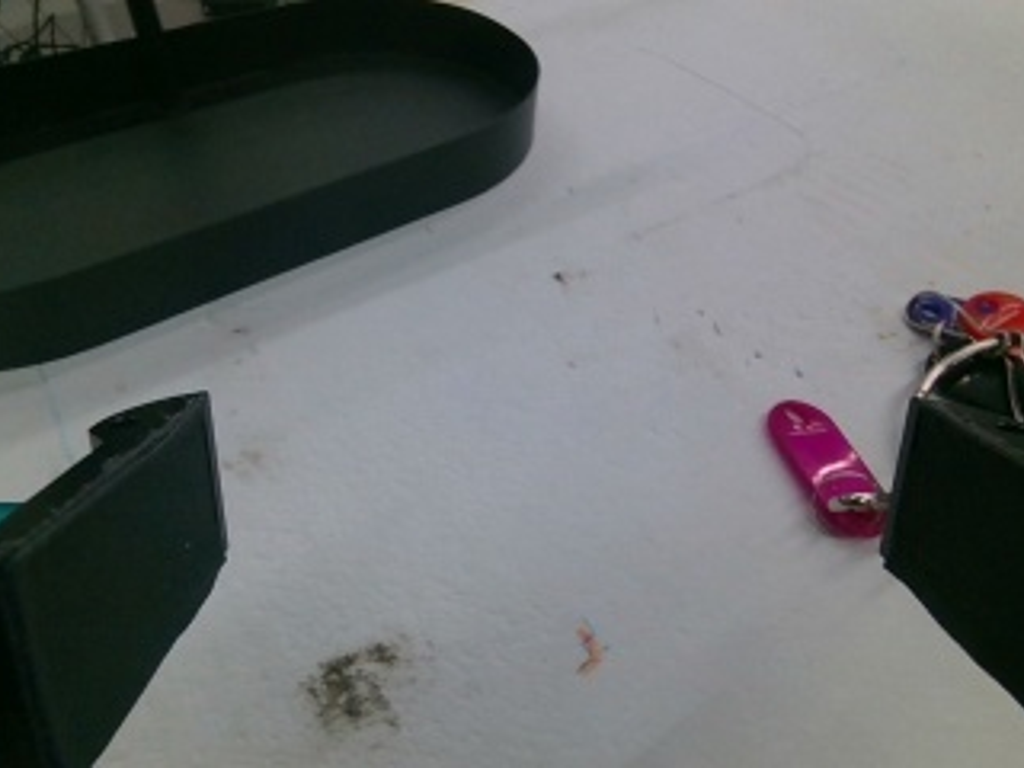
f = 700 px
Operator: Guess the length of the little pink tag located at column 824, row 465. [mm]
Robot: Approx. 47 millimeters.
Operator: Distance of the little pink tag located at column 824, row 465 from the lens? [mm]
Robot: Approx. 196 millimeters.
